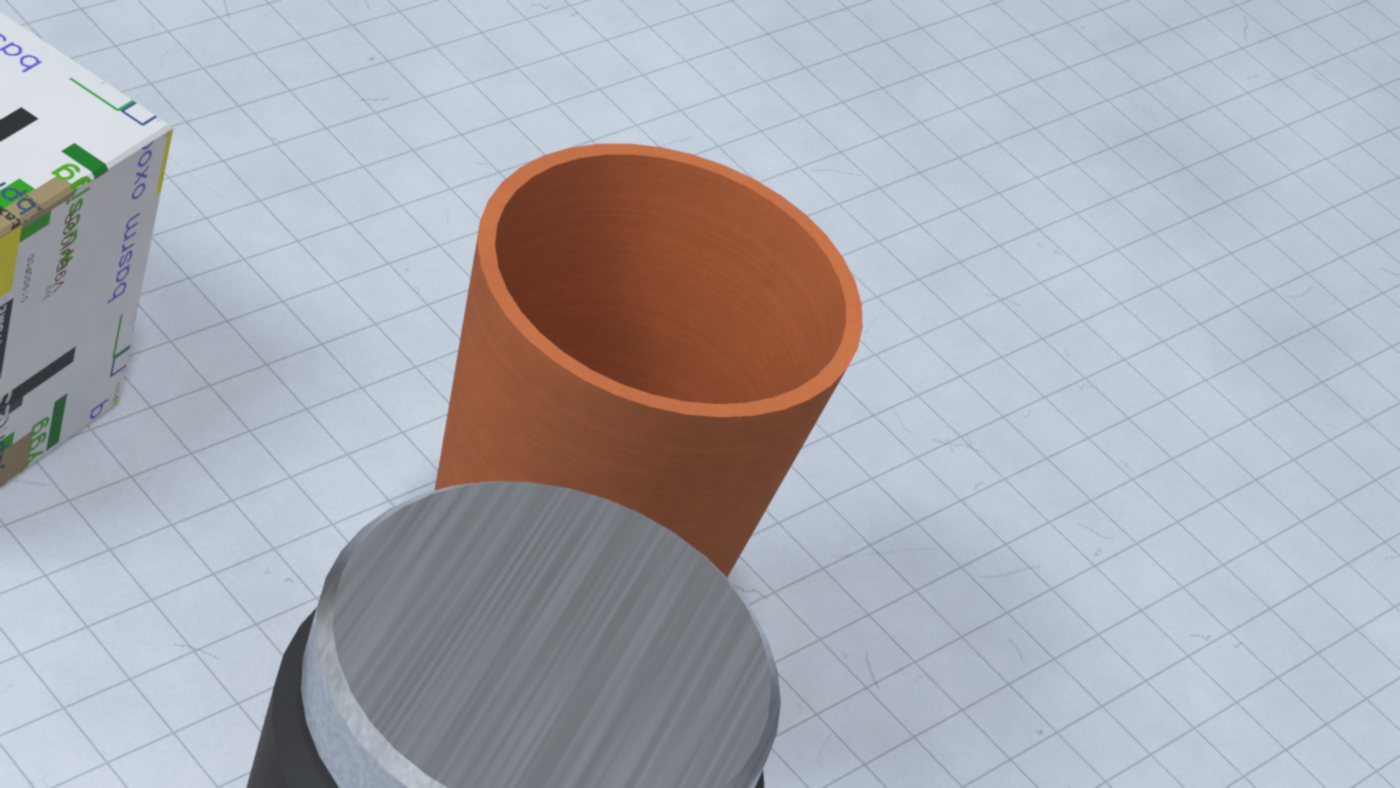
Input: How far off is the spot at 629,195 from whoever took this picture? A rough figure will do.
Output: 0.54 m
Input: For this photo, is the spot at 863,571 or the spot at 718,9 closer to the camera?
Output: the spot at 863,571
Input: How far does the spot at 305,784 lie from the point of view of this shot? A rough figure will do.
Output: 0.41 m
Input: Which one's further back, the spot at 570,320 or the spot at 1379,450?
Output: the spot at 1379,450
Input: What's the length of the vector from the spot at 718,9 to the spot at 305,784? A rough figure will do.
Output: 0.40 m
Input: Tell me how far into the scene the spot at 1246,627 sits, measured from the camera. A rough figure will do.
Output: 0.66 m
